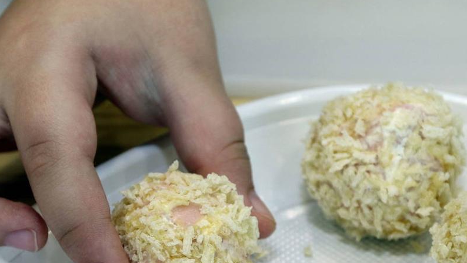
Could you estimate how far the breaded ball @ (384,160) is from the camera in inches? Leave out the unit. 11.0
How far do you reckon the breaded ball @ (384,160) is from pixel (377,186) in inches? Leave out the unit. 0.3
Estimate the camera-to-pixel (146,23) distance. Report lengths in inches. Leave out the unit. 11.9
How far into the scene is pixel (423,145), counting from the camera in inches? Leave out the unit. 11.1
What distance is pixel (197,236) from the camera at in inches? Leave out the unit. 10.4
